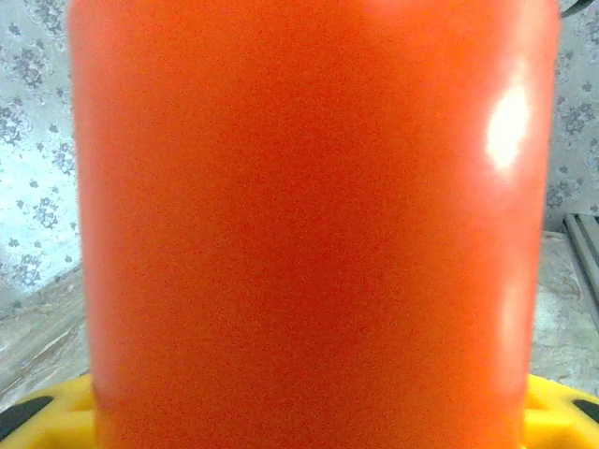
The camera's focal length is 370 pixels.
**what is distance between the point at (53, 253) and the point at (554, 164)
Answer in mm. No need to be exact. Number only.**
817

**what is distance between the point at (160, 159) and the point at (45, 118)
Answer in mm. No need to be exact. Number only.**
624

**what is distance between the point at (59, 189) and the point at (354, 415)
Answer in mm. No need to be exact. Number only.**
645

**Checking: how far is the point at (554, 366) from my camera right now, in mm? No need to be exact. Number only.**
366

**Compared with the point at (160, 159), is the point at (53, 253) closer to the camera? Answer yes or no.**
no

**Find the distance between the point at (354, 415) and the camera. Answer in mm. No need to be exact. Number only.**
44

**Is the gap between the camera and the point at (554, 164) smaller than 1000 millimeters? Answer yes or no.**
yes

**How far does the point at (45, 118) lie from the point of view of this shot, in mm? No need to be exact. Number only.**
530

